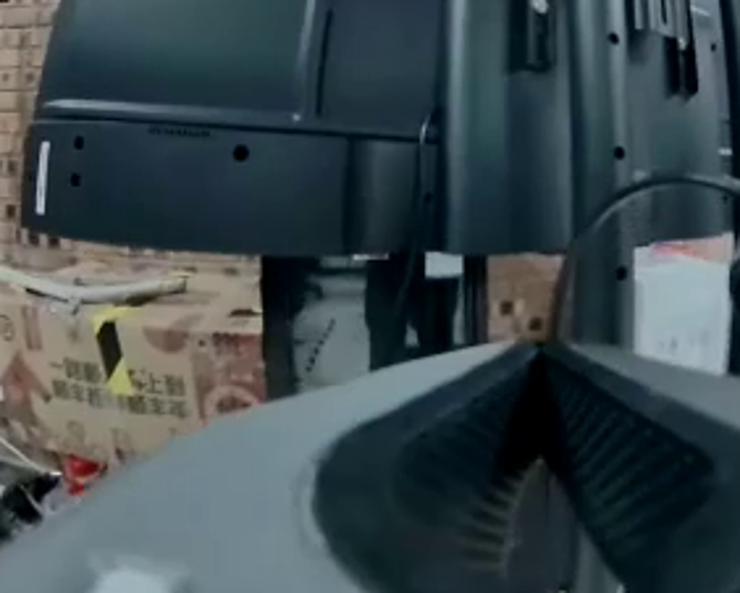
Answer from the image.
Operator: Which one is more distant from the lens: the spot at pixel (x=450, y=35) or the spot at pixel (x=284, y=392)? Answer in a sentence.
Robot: The spot at pixel (x=284, y=392) is further.
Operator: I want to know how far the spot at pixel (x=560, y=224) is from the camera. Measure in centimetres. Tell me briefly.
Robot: Looks like 30.9 cm.
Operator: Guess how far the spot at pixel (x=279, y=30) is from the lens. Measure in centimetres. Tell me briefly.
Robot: Roughly 30.0 cm.
